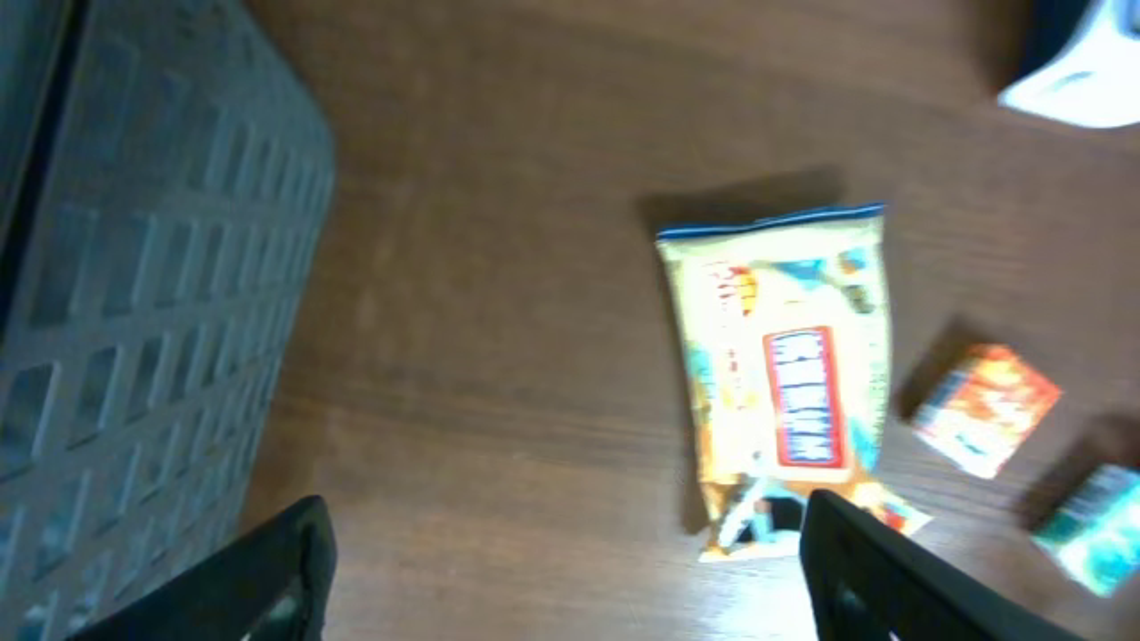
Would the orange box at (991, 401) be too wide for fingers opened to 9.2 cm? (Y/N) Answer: N
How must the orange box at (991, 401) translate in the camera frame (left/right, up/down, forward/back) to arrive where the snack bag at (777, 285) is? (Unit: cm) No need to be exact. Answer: 15 cm to the left / 7 cm up / 3 cm back
